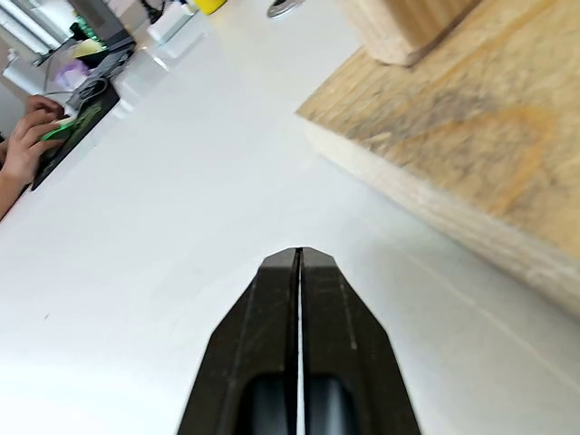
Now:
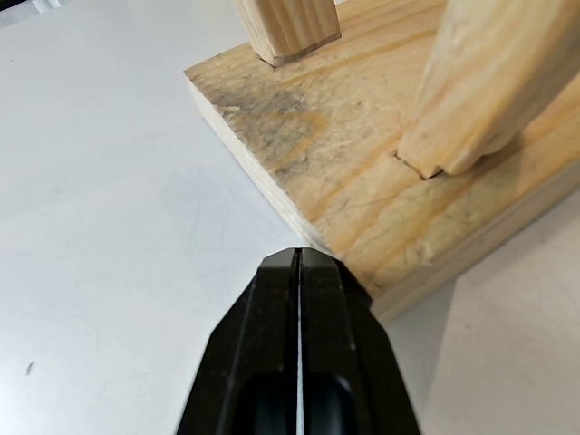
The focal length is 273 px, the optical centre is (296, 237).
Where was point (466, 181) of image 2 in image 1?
out of view
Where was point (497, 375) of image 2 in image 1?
out of view
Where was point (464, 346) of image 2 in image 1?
out of view
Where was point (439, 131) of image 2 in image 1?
out of view
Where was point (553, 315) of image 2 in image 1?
out of view
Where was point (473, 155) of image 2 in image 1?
out of view
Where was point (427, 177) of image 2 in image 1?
out of view
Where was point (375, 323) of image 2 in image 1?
on the gripper
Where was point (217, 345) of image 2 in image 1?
on the gripper
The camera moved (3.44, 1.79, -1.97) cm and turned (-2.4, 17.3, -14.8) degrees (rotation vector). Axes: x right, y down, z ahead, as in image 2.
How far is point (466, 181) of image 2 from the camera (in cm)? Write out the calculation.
In image 1: out of view, so can't triangulate
Estimated depth ≈ 8.4 cm
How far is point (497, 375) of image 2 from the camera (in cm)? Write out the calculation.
In image 1: out of view, so can't triangulate
Estimated depth ≈ 7.7 cm
